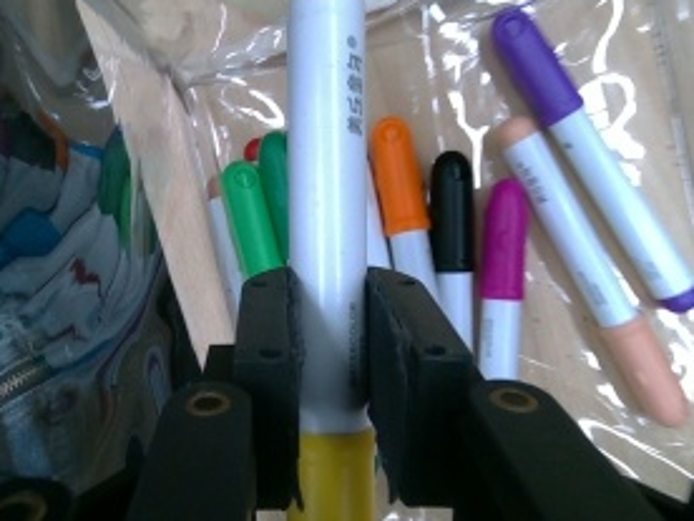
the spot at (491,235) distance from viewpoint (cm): 22.1
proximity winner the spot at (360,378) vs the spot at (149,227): spot at (360,378)
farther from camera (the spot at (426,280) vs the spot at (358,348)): spot at (426,280)
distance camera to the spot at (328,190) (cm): 9.7
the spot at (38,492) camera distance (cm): 5.7
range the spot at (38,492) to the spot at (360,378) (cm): 5.8
